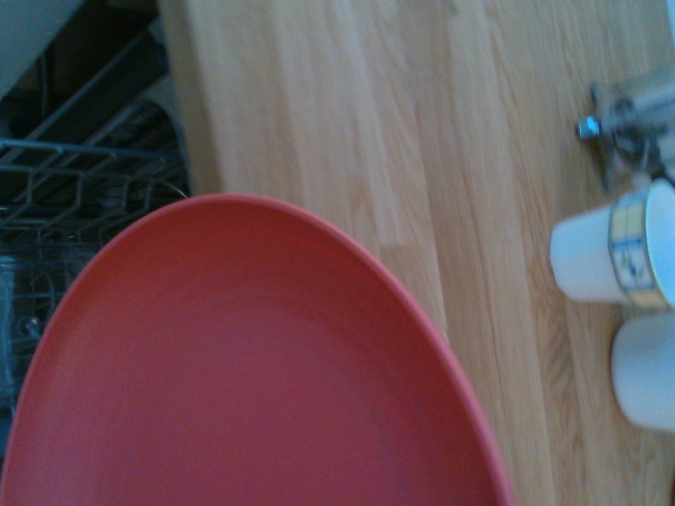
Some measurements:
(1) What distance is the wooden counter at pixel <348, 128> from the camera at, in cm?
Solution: Its depth is about 33.1 cm.
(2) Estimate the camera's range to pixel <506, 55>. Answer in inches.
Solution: Approximately 17.5 in.
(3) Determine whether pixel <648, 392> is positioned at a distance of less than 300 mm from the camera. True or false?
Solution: False
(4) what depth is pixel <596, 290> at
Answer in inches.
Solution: 17.4 in from the camera.
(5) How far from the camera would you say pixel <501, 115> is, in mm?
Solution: Looks like 431 mm.
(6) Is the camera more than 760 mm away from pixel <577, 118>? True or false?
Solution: False
